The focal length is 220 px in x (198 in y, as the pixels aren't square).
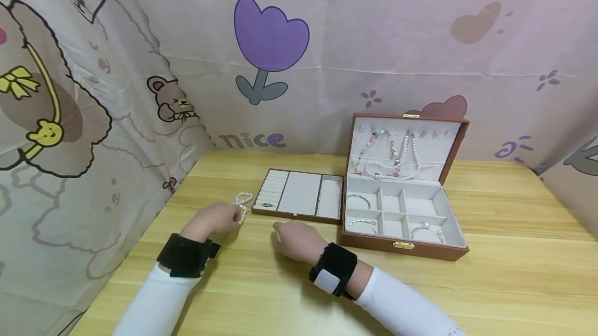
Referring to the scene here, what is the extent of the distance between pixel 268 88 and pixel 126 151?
33.7cm

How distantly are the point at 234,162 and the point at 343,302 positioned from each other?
484 millimetres

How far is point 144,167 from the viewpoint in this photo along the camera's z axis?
1.610 ft

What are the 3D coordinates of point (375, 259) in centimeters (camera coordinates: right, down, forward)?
(14.2, 20.8, 43.6)

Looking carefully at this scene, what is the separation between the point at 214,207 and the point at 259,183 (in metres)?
0.182

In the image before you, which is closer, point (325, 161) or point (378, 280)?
point (378, 280)

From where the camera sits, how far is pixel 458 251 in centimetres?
40.7

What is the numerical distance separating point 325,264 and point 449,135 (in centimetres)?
40.4

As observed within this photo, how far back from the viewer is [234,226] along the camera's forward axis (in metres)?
0.429

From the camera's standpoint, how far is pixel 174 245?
1.103ft

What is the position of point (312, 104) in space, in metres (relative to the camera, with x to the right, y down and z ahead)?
(0.019, -0.172, 0.535)

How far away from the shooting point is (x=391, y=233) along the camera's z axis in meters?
0.480

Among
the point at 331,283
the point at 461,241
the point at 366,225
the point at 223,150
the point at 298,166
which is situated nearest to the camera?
the point at 331,283

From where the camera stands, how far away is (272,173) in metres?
0.601

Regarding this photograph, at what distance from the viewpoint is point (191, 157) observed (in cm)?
65.2

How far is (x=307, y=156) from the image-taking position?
0.688 meters

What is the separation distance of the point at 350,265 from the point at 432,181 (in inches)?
13.47

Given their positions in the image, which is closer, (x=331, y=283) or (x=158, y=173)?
(x=331, y=283)

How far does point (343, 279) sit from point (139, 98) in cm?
55.4

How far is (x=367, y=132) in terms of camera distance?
49.8 cm

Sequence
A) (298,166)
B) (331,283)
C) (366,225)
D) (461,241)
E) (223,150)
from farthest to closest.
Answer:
(223,150) > (298,166) > (366,225) > (461,241) > (331,283)

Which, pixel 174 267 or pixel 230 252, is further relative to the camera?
pixel 230 252

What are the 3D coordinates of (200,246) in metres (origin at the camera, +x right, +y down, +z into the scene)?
(-0.164, 0.138, 0.339)
